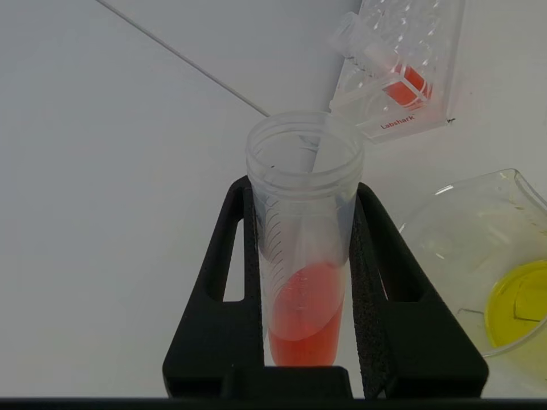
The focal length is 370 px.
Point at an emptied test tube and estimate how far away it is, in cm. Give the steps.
Position in the image: (356, 41)
Edges: (339, 26), (423, 104)
Span in the image = sqrt((423 - 339)^2 + (104 - 26)^2) = 115 px
True span ≈ 9.9 cm
Distance = focal length * true span / span in the image = 370 * 9.9 / 115 = 31.9 cm
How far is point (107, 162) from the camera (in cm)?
34.1
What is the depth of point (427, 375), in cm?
6.2
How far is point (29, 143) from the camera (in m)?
0.31
